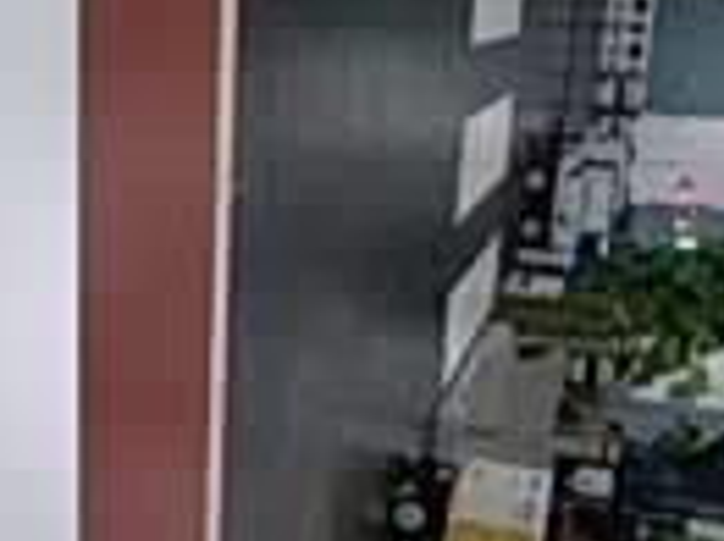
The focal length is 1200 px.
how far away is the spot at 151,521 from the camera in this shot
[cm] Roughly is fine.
279
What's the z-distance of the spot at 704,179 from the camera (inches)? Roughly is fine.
564
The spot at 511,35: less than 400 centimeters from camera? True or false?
False.
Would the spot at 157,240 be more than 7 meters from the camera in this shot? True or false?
False.
